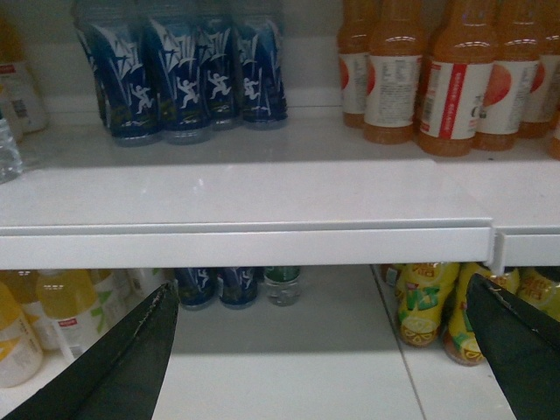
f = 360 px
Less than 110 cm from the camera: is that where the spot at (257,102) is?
yep
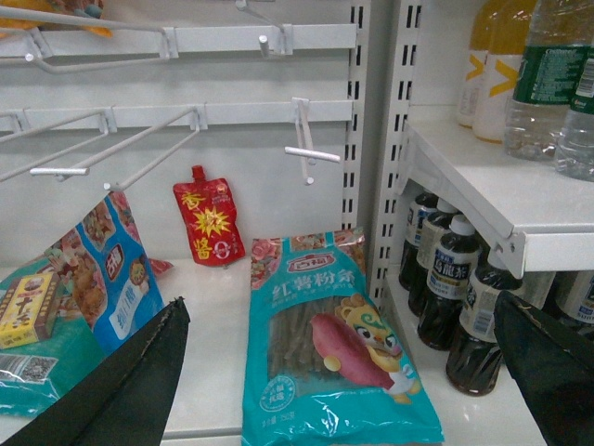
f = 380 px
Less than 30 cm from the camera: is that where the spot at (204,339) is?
nope
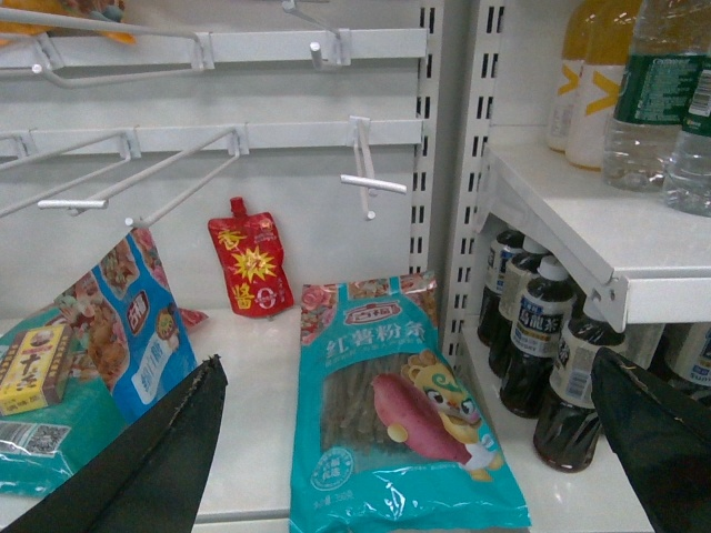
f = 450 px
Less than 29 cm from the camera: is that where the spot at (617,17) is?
nope
